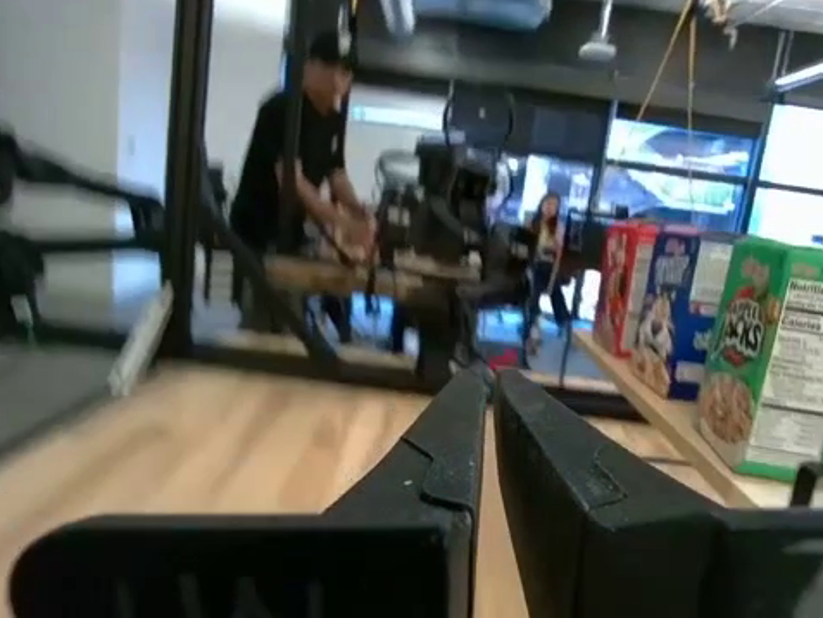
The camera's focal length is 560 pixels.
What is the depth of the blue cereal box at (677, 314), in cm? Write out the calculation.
Real size ≈ 12.1 cm
Opposite edges: (659, 393), (698, 230)
Size in pixels = √((698 - 659)² + (393 - 230)²) = 168 px
Depth = focal length · real size / size in pixels = 560 · 12.1 / 168 = 40.3 cm
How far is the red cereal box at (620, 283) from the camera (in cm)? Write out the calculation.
Real size ≈ 12.1 cm
Opposite edges: (607, 348), (634, 222)
Size in pixels = √((634 - 607)² + (348 - 222)²) = 129 px
Depth = focal length · real size / size in pixels = 560 · 12.1 / 129 = 52.5 cm
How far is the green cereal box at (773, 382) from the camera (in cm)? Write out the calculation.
Real size ≈ 11.7 cm
Opposite edges: (750, 474), (807, 250)
Size in pixels = √((807 - 750)² + (474 - 250)²) = 231 px
Depth = focal length · real size / size in pixels = 560 · 11.7 / 231 = 28.4 cm
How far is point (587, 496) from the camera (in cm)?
6.1
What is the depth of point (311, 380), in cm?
78.2
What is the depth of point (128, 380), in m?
0.67
